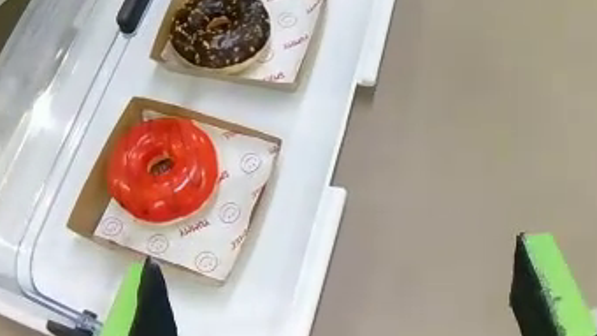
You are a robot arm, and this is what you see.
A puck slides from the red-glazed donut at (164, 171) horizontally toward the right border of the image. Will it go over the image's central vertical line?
yes
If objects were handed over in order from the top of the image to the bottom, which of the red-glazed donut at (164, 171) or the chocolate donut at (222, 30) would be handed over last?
the red-glazed donut
